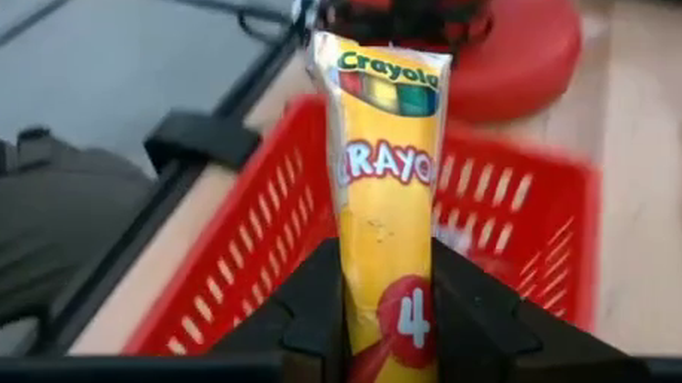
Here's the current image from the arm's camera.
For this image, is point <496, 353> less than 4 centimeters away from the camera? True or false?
False
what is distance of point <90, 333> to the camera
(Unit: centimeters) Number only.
18.9
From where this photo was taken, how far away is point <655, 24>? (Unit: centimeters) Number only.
31.8
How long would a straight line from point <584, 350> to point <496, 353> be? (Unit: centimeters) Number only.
1.1
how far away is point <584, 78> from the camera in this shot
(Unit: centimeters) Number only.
28.4
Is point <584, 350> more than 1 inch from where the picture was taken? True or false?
True
